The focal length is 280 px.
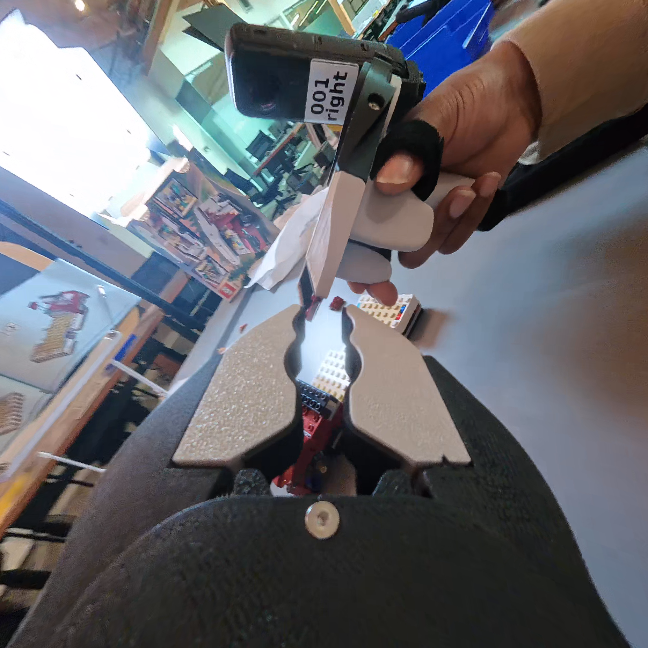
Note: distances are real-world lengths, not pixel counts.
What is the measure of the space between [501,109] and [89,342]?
525mm

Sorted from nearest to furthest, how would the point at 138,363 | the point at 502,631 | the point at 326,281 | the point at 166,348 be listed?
the point at 502,631
the point at 326,281
the point at 138,363
the point at 166,348

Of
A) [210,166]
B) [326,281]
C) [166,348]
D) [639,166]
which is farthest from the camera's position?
[166,348]

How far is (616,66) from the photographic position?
0.150 metres

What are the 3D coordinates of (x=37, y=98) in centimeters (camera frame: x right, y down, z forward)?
(-50.6, -39.8, 50.2)

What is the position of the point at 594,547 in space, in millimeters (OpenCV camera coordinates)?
(107, 88, 110)

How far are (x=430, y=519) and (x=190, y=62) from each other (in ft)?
23.571

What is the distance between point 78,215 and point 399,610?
18.137 ft

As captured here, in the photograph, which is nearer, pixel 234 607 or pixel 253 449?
pixel 234 607

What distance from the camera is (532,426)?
146 mm

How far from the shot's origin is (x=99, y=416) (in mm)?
1498

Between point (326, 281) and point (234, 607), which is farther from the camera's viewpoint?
point (326, 281)

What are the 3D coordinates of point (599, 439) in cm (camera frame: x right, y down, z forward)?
(12.5, 5.2, 12.7)

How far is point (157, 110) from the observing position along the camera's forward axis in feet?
16.345

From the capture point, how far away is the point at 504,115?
162mm

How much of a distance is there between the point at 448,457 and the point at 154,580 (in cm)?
5.9

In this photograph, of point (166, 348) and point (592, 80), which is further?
point (166, 348)

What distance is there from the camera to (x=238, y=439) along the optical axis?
0.067m

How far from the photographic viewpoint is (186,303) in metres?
1.950

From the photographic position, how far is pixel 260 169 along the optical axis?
3607 mm

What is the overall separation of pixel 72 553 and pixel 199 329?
1789mm

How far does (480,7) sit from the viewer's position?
0.615 m

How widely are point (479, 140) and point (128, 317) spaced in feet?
1.710
